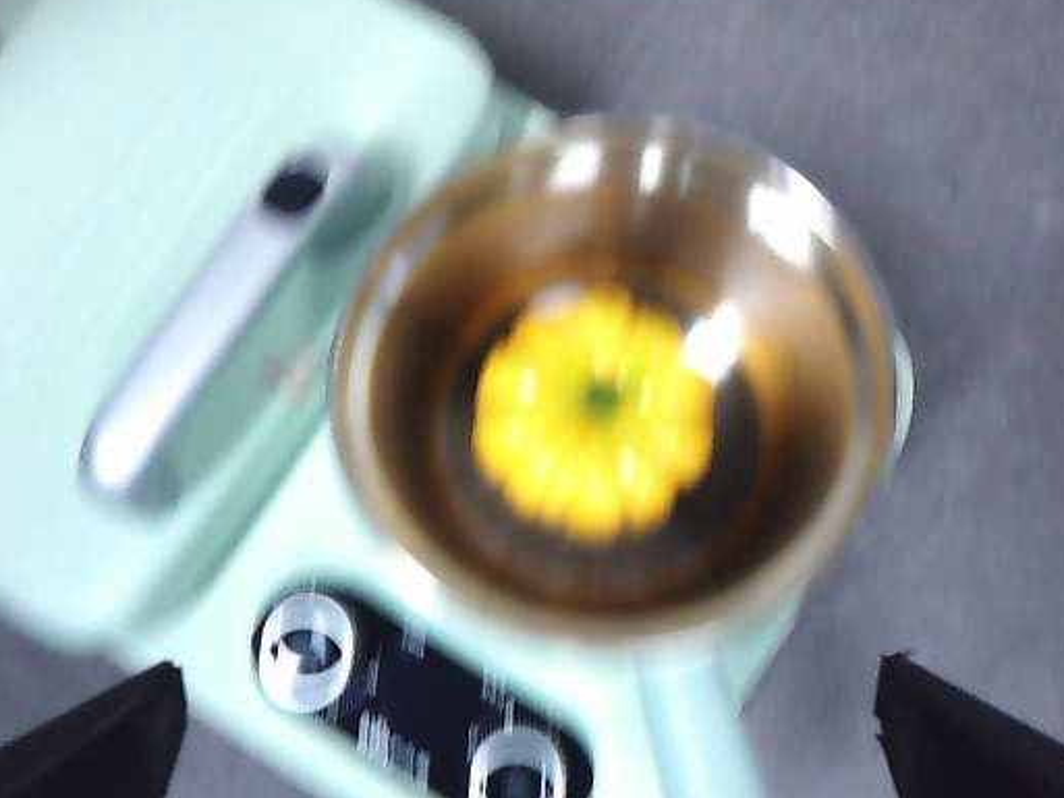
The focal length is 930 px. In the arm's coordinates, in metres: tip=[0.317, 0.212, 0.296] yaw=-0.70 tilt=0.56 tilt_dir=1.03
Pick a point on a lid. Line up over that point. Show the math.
Lid: at (135, 110)
Going straight down, the gripper lands at: (573, 665)
Offset right in the picture ~ -0.151 m
Offset up in the picture ~ 0.183 m
Picture right, in the arm's axes = (cos(yaw), sin(yaw)) = (cos(-0.70), sin(-0.70)) = (0.765, -0.644)
Picture up, in the arm's axes = (-sin(yaw), cos(yaw)) = (0.644, 0.765)
Move = offset right * picture right + offset up * picture up = -0.151 * (0.765, -0.644) + 0.183 * (0.644, 0.765) = (0.002, 0.237) m
Target = tip + move = (0.317, 0.212) + (0.002, 0.237) = (0.319, 0.449) m
Distance to move = sqrt(0.002**2 + 0.237**2) = 0.237 m
Lined up to begin with (within 0.02 m)? 0.237 >= 0.02, so no
